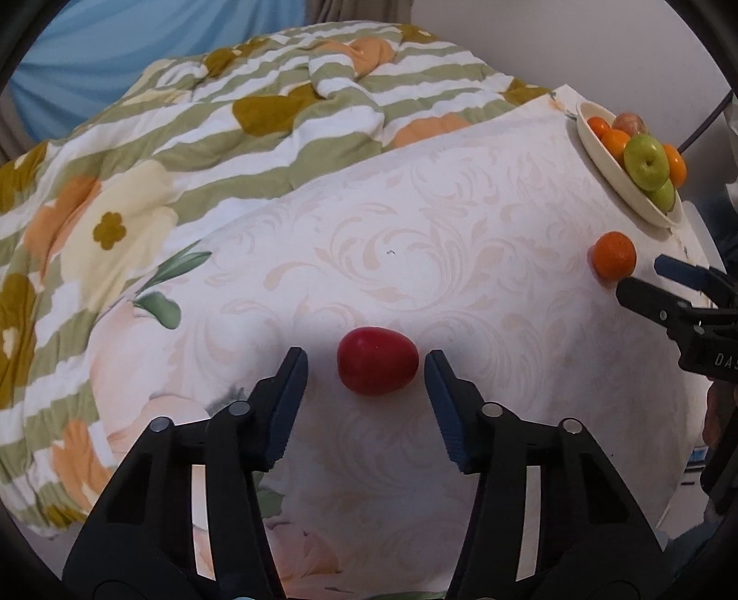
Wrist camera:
Please check if the small red oval fruit's width goes beyond 0.55 inches. Answer: Yes.
